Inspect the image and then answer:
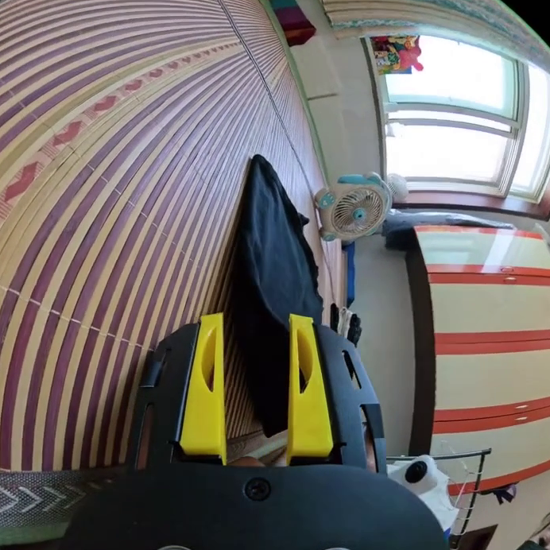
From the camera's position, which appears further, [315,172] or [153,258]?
[315,172]

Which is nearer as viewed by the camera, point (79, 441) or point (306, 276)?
point (79, 441)

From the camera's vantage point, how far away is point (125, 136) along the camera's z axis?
0.461 ft

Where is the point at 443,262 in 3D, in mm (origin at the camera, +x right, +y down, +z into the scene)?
(1580, -182, 1787)

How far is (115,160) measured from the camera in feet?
0.43

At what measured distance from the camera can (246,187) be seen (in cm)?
35.5

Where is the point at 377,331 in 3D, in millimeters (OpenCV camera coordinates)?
(1133, 579, 2268)

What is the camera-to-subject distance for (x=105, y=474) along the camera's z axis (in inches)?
3.20

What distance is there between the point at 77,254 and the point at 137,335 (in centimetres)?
7.2

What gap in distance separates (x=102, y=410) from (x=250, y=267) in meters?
0.21

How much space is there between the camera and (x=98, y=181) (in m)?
0.12

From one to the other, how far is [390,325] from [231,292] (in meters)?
2.43

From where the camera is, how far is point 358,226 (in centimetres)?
117.5

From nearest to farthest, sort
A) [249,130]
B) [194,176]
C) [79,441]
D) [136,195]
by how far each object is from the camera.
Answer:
[79,441] < [136,195] < [194,176] < [249,130]

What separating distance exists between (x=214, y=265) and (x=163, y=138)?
0.15 meters

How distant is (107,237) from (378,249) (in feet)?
9.95

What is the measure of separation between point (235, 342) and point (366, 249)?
2.88 m

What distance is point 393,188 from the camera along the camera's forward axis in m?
2.38

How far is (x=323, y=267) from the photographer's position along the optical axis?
1.13 metres

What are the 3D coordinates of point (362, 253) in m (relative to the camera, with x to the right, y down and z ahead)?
(1.126, -0.298, 2.819)

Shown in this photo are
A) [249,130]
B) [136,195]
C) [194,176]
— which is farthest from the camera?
[249,130]

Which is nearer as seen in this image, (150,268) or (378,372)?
(150,268)

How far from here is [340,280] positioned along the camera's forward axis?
2.19 m
